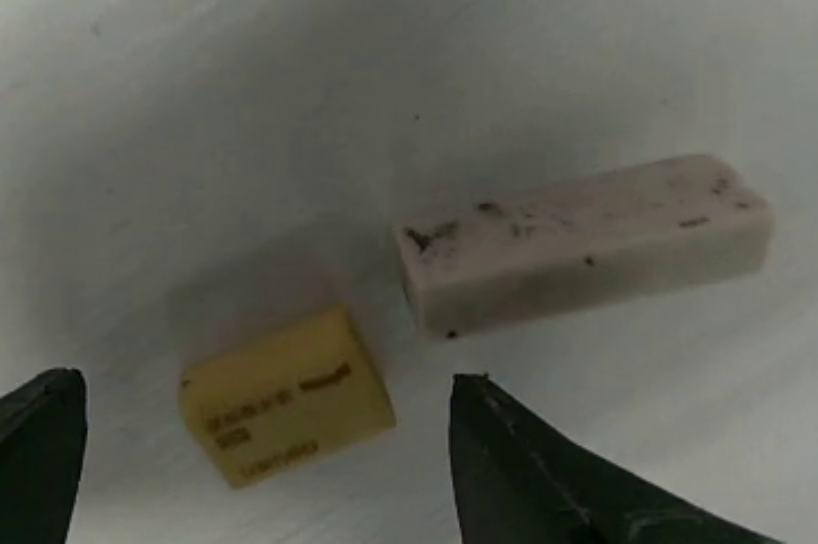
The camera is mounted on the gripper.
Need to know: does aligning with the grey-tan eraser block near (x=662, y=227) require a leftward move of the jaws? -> no
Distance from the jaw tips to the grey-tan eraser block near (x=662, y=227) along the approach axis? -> 0.007 m
